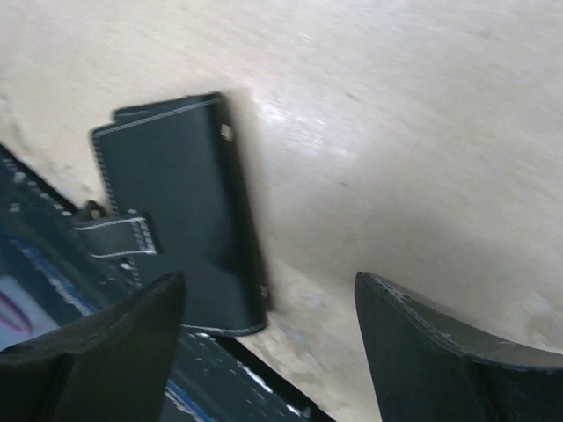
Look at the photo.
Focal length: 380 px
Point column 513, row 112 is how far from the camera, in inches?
~4.3 inches
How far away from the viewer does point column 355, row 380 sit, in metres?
~0.171 metres
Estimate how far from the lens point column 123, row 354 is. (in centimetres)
~8.4 centimetres
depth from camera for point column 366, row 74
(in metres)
~0.127 metres
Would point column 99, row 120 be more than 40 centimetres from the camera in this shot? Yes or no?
no
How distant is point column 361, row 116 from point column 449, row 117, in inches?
~1.1 inches
